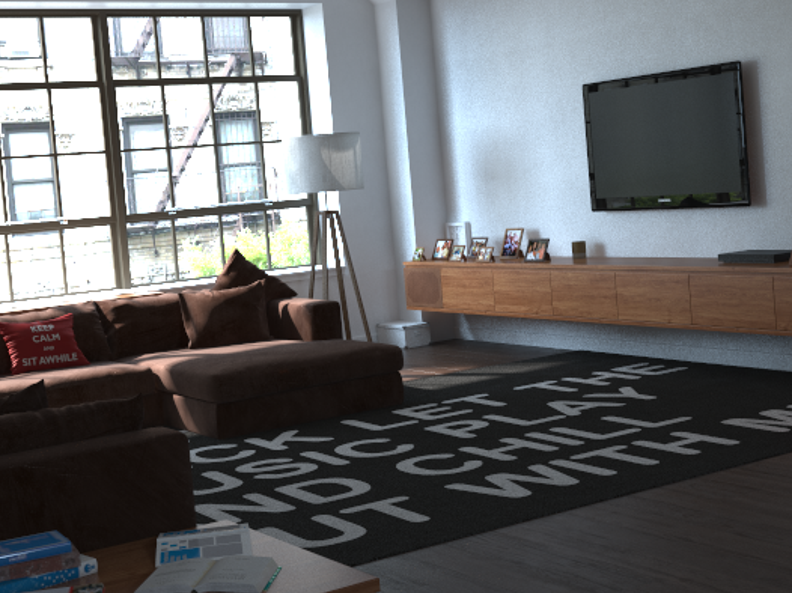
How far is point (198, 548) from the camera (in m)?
3.711
